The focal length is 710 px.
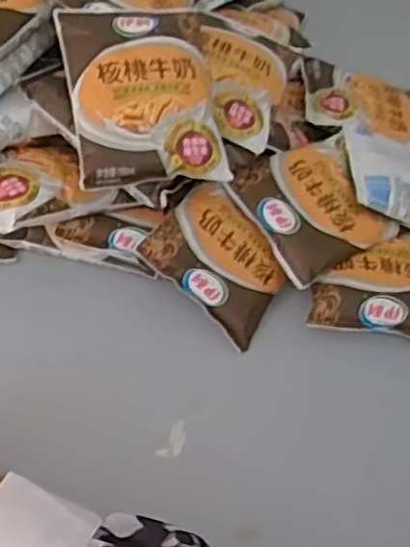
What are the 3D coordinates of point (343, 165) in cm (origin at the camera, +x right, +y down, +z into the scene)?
(10.0, -7.8, 53.0)

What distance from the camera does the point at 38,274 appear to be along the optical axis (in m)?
0.50

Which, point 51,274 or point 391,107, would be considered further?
point 391,107

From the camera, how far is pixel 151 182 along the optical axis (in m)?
0.46

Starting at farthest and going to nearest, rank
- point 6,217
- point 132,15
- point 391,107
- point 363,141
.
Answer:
1. point 391,107
2. point 363,141
3. point 132,15
4. point 6,217

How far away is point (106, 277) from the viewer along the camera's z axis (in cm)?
50.1

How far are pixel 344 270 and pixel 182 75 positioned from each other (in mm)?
169

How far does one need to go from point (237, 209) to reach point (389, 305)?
119 millimetres

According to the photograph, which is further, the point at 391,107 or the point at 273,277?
the point at 391,107

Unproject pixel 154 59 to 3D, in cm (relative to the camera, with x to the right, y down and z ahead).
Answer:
(-3.3, -13.9, 46.6)

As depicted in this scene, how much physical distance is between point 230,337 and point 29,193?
15.9cm

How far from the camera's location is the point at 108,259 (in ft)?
1.64

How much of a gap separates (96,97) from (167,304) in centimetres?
14.5

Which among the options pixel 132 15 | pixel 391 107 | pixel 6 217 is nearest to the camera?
pixel 6 217

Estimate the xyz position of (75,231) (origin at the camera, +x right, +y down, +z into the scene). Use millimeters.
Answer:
(-86, -28, 471)

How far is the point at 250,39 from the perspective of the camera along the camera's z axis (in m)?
0.54

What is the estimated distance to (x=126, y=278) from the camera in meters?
0.50

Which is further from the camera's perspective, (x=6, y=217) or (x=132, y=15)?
(x=132, y=15)

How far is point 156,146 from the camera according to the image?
44.9 centimetres

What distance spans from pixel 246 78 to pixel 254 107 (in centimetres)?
2.7

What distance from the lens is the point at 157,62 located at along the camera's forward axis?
1.529 ft

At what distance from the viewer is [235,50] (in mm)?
526

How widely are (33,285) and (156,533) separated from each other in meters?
0.23
